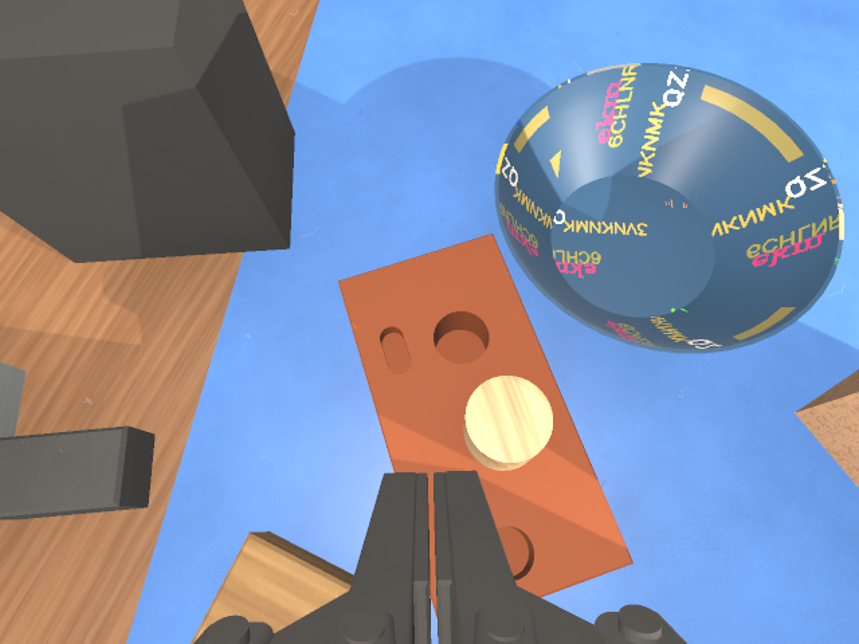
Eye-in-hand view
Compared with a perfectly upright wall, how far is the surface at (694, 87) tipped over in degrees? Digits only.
27
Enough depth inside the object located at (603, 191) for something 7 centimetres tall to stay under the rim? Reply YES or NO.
NO
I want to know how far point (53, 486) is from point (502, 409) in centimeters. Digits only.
16
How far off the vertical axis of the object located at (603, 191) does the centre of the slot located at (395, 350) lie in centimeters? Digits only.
11
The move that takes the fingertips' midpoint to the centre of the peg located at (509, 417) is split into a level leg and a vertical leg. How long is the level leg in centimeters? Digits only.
3
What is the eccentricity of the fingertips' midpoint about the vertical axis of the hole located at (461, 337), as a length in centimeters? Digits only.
5
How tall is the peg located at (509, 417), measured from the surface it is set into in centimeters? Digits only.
2
